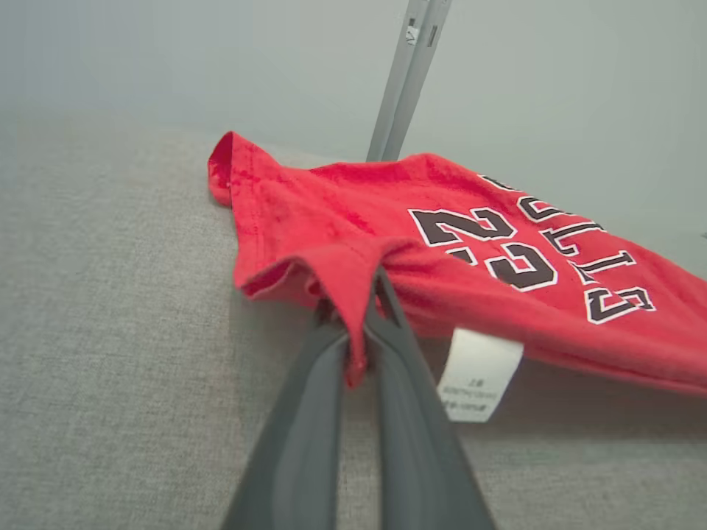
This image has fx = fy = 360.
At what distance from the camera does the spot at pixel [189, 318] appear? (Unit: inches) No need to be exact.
7 inches
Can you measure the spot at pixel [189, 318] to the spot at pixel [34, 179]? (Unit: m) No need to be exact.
0.17 metres
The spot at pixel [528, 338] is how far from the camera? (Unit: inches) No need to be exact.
5 inches
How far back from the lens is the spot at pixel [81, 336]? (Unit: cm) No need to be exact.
17 centimetres
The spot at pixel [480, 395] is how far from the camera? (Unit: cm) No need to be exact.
12 centimetres
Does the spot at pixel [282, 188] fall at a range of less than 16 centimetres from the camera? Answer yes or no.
no
